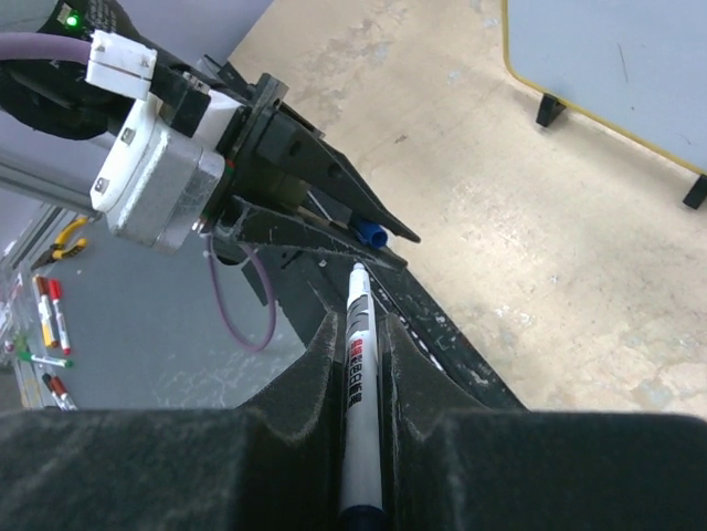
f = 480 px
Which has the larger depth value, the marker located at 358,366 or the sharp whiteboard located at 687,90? the sharp whiteboard
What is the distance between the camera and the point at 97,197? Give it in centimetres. 17.2 cm
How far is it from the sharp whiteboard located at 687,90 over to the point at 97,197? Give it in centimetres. 37.5 cm
